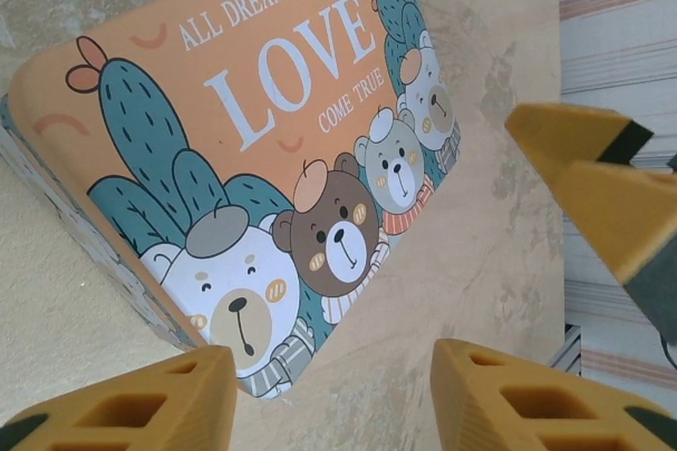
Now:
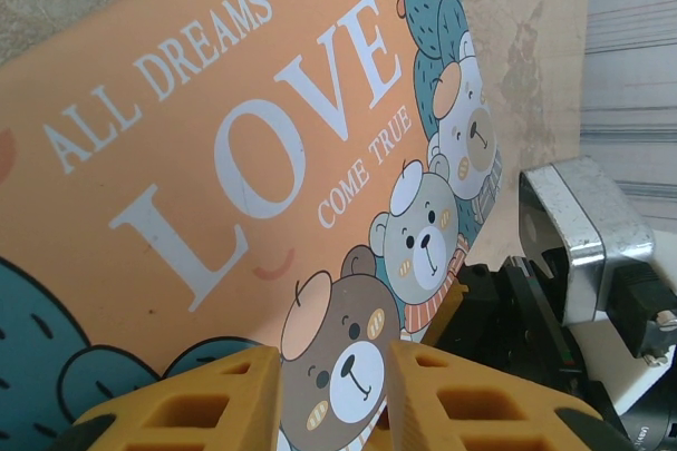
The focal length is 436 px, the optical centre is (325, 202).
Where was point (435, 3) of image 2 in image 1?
[399, 7]
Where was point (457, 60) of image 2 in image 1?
[418, 48]
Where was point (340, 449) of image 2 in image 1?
[333, 297]
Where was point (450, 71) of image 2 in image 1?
[412, 54]
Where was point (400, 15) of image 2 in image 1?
[374, 9]
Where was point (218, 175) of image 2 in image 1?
[263, 74]
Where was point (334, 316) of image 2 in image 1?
[329, 195]
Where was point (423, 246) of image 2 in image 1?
[395, 171]
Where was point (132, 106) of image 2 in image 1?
[218, 25]
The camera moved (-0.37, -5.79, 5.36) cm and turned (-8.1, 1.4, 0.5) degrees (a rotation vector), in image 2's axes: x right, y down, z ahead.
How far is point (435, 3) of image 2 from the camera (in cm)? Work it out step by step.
In image 1: (399, 7)
Lens distortion: small
With the camera's turn undone = (399, 7) rotated by (8.1, -1.4, -0.5) degrees = (391, -72)
Parallax in y = -72 − 3 = -75 px
Pixels from centre = -72 − 202 = -274 px
Depth = (focal length × move down − pixels from centre × move ahead) ÷ parallax = (436 × (-5.79) − (-274) × 5.36) ÷ (-75) = (-2524.44 − (-1468.64)) ÷ (-75) = -1055.8 ÷ (-75) = 14.1 cm
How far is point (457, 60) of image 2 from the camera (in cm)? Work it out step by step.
In image 1: (418, 48)
Lens distortion: small
With the camera's turn undone = (418, 48) rotated by (8.1, -1.4, -0.5) degrees = (411, -25)
Parallax in y = -25 − 60 = -85 px
Pixels from centre = -25 − 202 = -227 px
Depth = (focal length × move down − pixels from centre × move ahead) ÷ parallax = (436 × (-5.79) − (-227) × 5.36) ÷ (-85) = (-2524.44 − (-1216.72)) ÷ (-85) = -1307.72 ÷ (-85) = 15.4 cm
